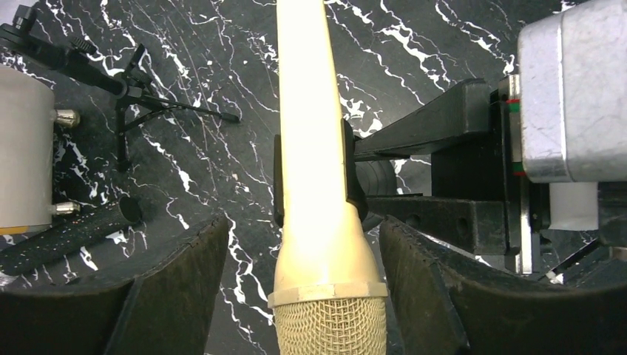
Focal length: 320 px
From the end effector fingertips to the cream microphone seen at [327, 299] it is 0.05 m.
